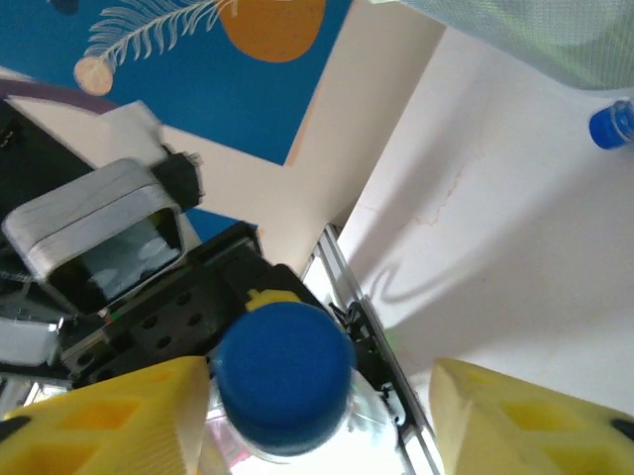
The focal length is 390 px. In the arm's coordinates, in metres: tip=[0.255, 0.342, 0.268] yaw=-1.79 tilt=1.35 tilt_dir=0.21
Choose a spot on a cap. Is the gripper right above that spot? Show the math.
Cap: at (282, 380)
Where the gripper would land: (320, 376)
Gap right in the picture ≈ 0.006 m, ignoring height (the point only appears left of the landing spot because of the viewpoint)
Gap up in the picture ≈ -0.005 m
Picture right, in the arm's axes = (cos(yaw), sin(yaw)) = (cos(-1.79), sin(-1.79)) = (-0.217, -0.976)
Picture up, in the arm's axes = (-sin(yaw), cos(yaw)) = (0.976, -0.217)
Move = gap right × picture right + gap up × picture up = 0.006 × (-0.217, -0.976) + (-0.005) × (0.976, -0.217) = (-0.006, -0.005) m
New position = tip + move = (0.255, 0.342) + (-0.006, -0.005) = (0.249, 0.337) m
Length of the move = √((-0.006)² + (-0.005)²) = 0.008 m
Lined up (within 0.02 m)? 0.008 < 0.02, so yes
